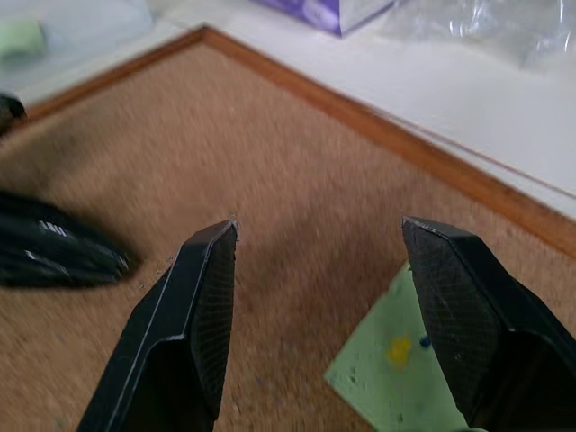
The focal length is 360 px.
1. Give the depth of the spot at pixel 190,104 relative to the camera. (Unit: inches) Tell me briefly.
From the lens, the spot at pixel 190,104 is about 9.0in away.
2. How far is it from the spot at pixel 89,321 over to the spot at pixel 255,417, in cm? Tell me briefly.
Going straight from the spot at pixel 89,321 to the spot at pixel 255,417 covers 7.7cm.
